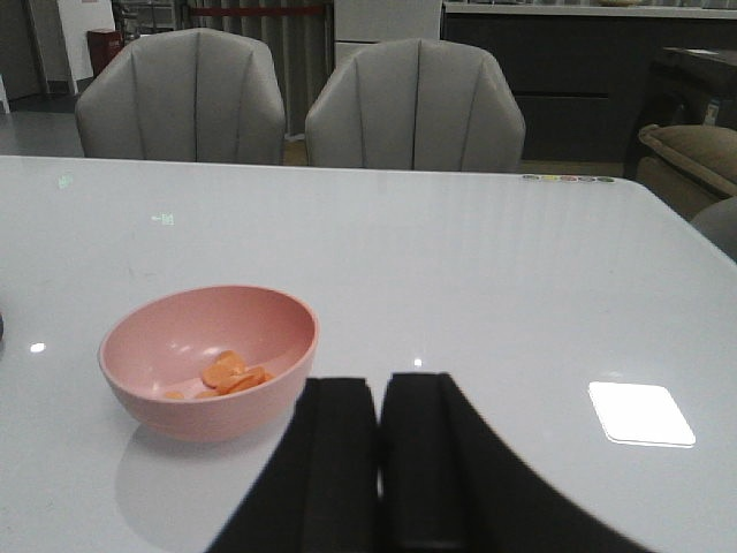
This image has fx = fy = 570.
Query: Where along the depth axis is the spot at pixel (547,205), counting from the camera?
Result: The depth is 775mm.
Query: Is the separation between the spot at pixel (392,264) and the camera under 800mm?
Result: yep
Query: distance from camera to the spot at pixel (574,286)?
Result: Estimated at 565mm.
